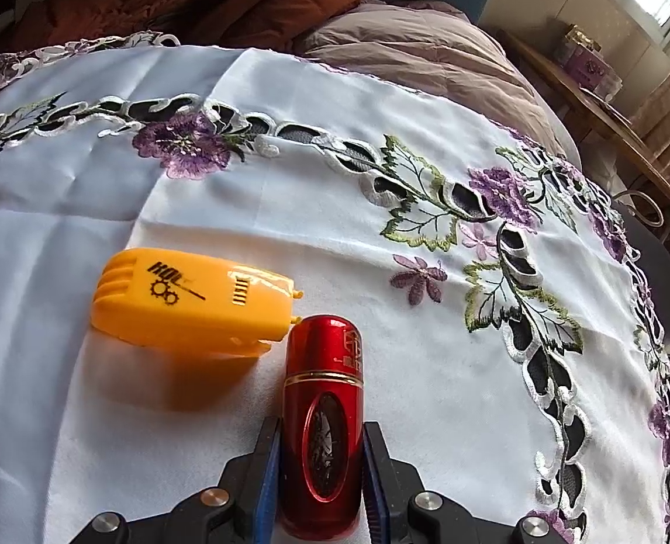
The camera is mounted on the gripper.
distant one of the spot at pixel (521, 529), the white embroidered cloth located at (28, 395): The white embroidered cloth located at (28, 395).
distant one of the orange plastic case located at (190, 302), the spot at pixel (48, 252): The spot at pixel (48, 252).
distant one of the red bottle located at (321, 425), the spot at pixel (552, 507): The spot at pixel (552, 507).
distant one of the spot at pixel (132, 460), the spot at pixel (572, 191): The spot at pixel (572, 191).
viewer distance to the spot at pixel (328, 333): 111mm.
